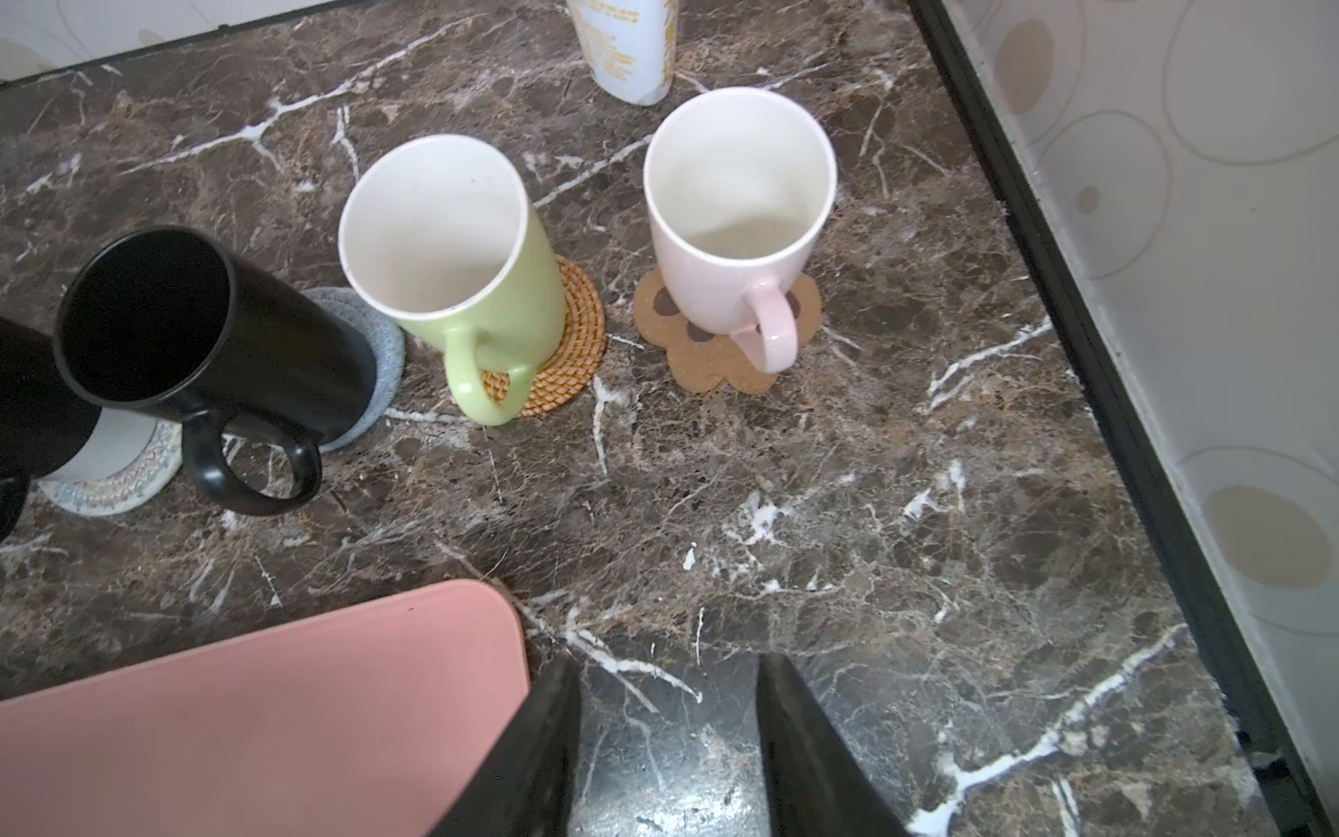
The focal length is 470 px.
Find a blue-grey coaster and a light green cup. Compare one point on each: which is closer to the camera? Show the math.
Blue-grey coaster: at (392, 356), depth ≈ 29.9 cm
Light green cup: at (448, 259), depth ≈ 25.8 cm
Comparison: 25.8 < 29.9
Answer: light green cup
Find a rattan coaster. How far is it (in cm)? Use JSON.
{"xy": [565, 376], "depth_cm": 29.3}
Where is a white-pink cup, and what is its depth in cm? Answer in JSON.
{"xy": [741, 161], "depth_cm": 23.4}
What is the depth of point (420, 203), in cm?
22.7
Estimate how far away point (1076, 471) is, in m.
0.273
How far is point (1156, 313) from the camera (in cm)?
30.9
